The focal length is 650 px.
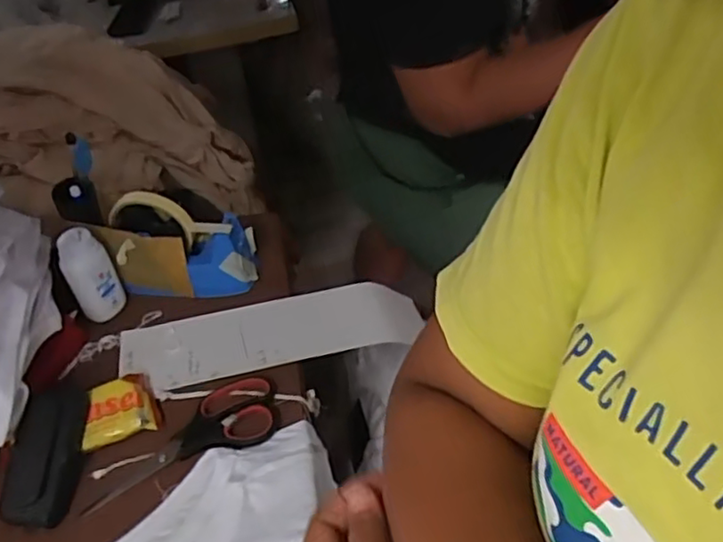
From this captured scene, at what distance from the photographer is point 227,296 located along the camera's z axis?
0.680 metres

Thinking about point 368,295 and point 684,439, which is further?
point 368,295

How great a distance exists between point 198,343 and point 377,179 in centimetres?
46.1

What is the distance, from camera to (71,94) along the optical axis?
749 mm

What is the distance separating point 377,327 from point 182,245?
212 millimetres

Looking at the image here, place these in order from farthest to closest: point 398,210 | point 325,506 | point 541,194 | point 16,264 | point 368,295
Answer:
point 398,210 → point 368,295 → point 16,264 → point 325,506 → point 541,194

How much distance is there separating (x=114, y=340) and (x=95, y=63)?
1.221 feet

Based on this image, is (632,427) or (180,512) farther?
(180,512)

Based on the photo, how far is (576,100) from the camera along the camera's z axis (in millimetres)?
249

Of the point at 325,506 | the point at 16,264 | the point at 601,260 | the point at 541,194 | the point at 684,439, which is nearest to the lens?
the point at 684,439

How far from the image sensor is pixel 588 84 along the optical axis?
9.66 inches

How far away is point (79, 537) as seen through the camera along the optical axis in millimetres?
502

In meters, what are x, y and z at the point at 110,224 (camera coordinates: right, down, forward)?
(-0.260, -0.048, 0.656)

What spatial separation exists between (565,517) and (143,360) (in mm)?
471

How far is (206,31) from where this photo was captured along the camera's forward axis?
1.299 metres

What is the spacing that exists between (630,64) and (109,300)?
55.2 cm

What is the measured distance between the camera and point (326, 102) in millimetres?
1831

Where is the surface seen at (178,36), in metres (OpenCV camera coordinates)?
(-0.372, -0.474, 1.278)

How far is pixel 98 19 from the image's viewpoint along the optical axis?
1.360 m

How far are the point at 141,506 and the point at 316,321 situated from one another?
9.07 inches

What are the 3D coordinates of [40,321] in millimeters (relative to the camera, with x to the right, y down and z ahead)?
(-296, 46, 585)

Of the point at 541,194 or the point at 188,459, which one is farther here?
the point at 188,459

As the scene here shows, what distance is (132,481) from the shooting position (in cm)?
53.5
